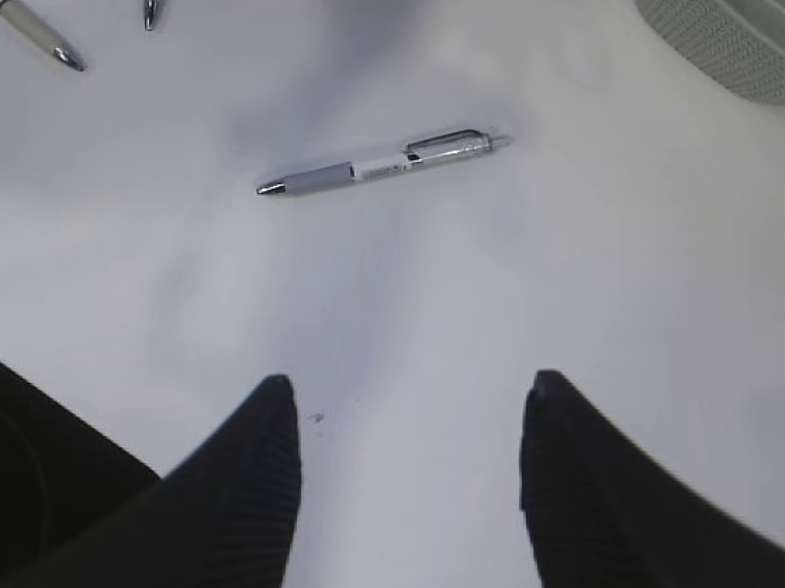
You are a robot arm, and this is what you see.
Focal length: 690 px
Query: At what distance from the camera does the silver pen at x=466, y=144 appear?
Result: 40.2 cm
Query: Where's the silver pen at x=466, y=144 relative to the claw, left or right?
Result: right
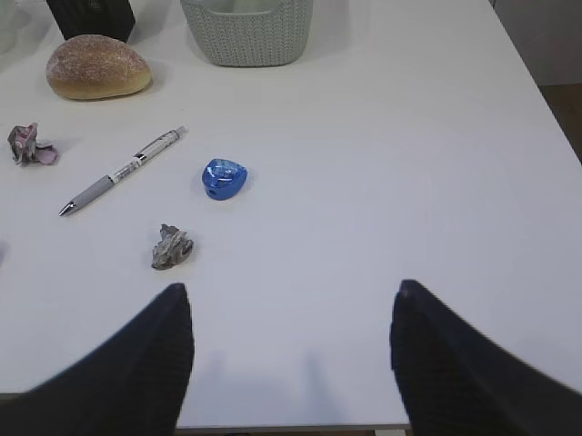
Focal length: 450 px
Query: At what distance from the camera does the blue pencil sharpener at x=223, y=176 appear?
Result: 41.4 cm
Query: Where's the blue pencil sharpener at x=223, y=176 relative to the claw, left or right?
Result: left
